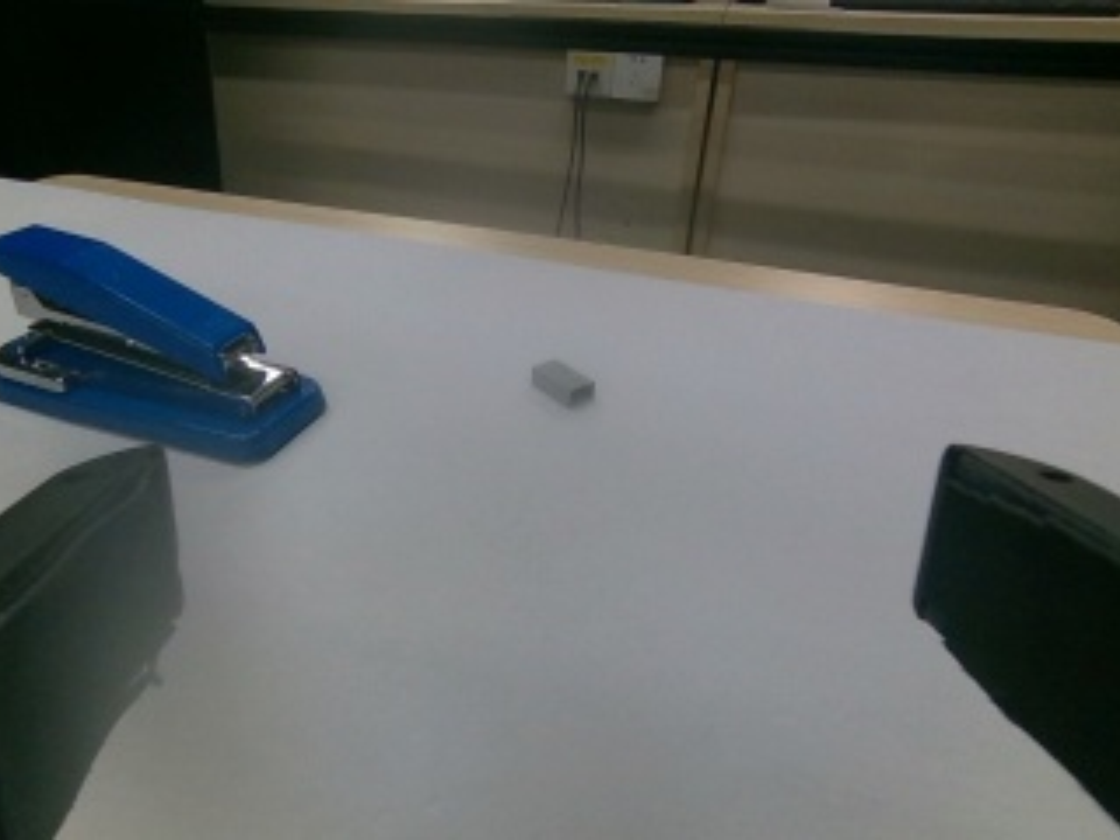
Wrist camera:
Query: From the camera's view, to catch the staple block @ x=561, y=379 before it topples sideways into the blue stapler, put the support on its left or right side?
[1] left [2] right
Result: 1
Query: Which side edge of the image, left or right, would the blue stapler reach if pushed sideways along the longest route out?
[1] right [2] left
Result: 1
